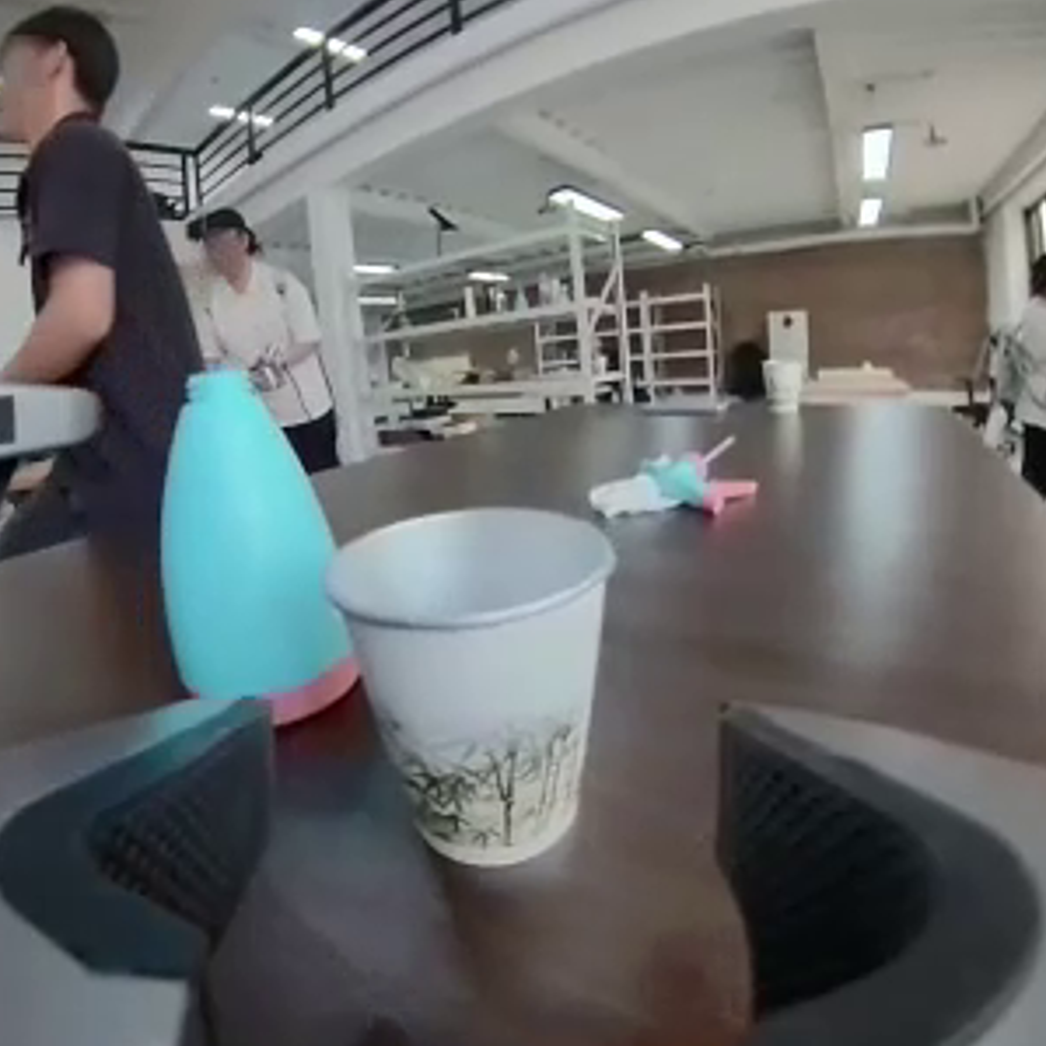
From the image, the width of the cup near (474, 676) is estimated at 57 millimetres.
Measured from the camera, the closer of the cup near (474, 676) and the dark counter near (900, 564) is the cup.
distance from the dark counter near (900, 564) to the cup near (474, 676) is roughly 302 millimetres
